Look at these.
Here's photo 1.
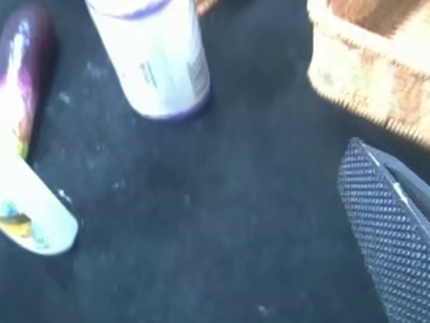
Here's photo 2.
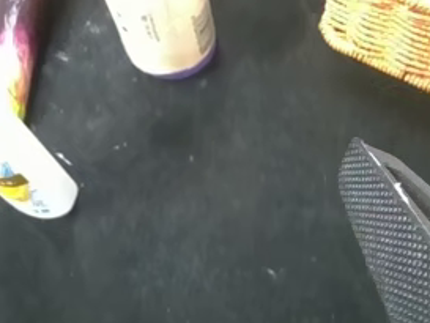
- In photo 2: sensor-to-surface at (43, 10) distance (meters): 0.41
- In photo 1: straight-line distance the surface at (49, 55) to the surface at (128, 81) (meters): 0.12
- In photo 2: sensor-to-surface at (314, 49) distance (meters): 0.36
